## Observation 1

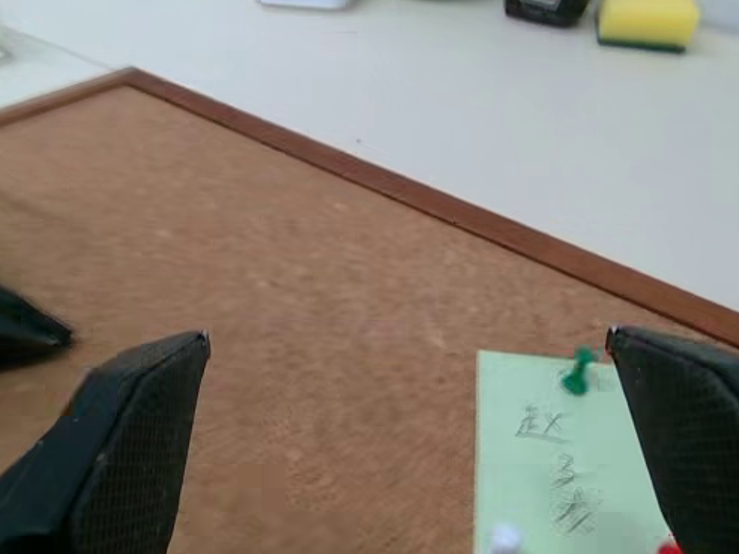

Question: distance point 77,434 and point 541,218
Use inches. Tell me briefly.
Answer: It comes to 9.5 inches.

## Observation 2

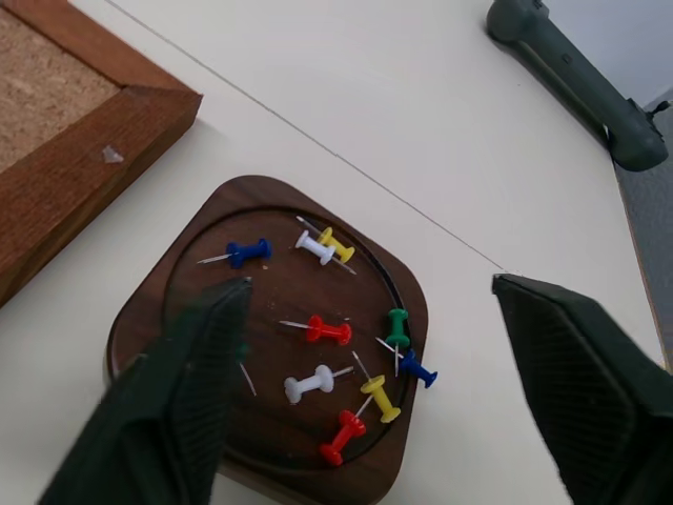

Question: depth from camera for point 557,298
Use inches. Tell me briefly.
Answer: Point 557,298 sits about 3.0 inches away.

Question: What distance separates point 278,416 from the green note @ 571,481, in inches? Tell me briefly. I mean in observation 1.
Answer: Best guess: 3.3 inches.

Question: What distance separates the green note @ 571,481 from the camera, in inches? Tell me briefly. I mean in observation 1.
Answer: It's 6.2 inches away.

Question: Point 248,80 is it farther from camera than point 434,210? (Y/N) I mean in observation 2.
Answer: N

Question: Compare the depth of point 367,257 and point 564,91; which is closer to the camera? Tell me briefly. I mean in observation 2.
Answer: Point 367,257, by the look of it.

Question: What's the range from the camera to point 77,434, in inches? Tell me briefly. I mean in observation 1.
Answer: 2.5 inches from the camera.

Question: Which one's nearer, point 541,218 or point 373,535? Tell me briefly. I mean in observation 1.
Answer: Going with point 373,535.

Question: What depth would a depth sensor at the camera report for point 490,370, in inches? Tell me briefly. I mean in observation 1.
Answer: That's 7.3 inches.

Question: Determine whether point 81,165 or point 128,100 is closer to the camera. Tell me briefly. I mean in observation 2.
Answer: Point 81,165 is nearer.

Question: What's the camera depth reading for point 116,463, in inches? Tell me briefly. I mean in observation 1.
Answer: About 2.5 inches from the camera.

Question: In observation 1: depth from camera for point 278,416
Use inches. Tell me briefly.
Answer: Roughly 6.6 inches from the viewpoint.

